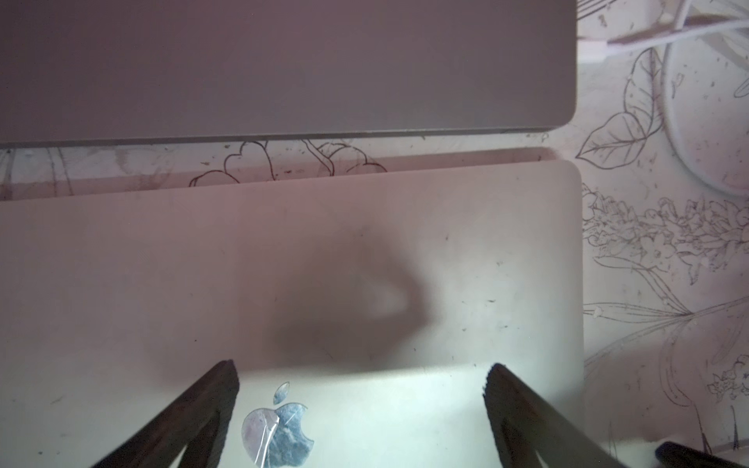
the laptop at (139, 70) vertical alignment error from the gripper's centerline, hand camera	Up 9.4 centimeters
hand lateral shift for the laptop at (139, 70)	Left 9.1 centimeters
forward end effector travel left to the laptop at (139, 70)	6.0 centimeters
